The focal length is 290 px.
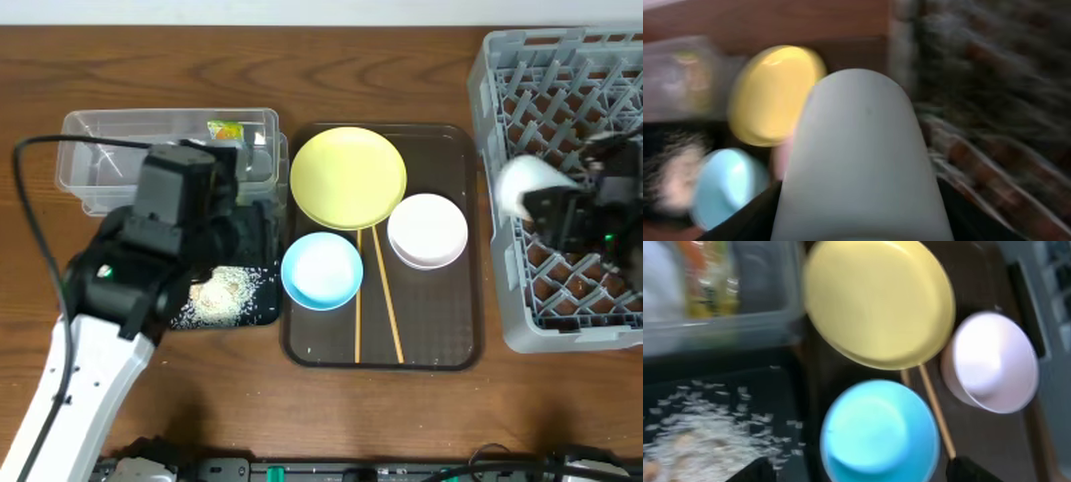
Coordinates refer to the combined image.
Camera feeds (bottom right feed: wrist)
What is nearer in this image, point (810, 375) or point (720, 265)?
point (720, 265)

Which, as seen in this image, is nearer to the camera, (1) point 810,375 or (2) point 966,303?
(1) point 810,375

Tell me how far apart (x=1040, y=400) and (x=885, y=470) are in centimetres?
25.3

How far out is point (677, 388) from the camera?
10.94 inches

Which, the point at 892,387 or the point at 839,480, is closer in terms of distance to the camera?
the point at 839,480

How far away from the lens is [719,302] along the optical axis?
282 millimetres

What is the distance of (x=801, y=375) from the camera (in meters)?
0.291

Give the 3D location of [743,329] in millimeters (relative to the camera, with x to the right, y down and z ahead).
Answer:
(-92, -25, 234)

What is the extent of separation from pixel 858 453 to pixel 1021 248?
13.97 inches

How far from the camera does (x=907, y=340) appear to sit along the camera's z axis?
357 mm

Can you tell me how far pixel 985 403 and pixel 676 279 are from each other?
1.166 ft

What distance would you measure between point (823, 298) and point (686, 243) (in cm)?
13.9

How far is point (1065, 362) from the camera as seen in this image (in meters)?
0.366

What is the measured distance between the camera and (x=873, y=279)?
363 mm

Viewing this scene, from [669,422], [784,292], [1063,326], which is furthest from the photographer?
[1063,326]

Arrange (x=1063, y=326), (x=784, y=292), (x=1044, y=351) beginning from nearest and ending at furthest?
(x=784, y=292) < (x=1063, y=326) < (x=1044, y=351)

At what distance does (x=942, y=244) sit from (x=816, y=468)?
339 millimetres

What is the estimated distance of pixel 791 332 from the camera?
310 mm

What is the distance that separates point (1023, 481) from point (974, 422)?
0.340 feet

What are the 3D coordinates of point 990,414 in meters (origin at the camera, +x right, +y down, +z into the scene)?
(0.175, 0.070, 0.377)

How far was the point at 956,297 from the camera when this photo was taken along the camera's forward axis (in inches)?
15.74

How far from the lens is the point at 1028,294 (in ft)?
1.316

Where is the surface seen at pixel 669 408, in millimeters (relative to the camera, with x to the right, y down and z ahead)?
(-178, 44, 272)
